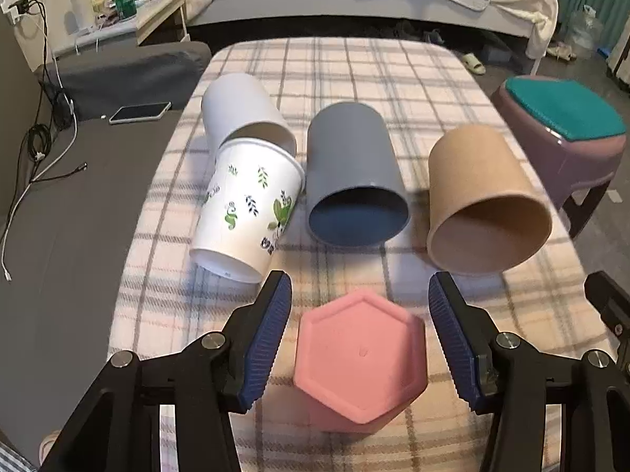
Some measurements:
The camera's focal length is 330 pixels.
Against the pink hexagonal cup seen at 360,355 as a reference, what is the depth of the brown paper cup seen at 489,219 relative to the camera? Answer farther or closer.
farther
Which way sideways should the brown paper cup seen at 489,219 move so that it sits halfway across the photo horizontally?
left
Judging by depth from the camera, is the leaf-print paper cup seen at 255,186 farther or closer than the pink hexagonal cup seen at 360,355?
farther
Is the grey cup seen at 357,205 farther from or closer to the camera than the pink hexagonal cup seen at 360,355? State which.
farther
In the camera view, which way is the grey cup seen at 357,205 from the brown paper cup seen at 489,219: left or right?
left
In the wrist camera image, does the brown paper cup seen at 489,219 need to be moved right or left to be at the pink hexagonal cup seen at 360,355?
left
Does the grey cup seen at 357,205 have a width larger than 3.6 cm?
Yes
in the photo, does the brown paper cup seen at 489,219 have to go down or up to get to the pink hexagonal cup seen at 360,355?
down
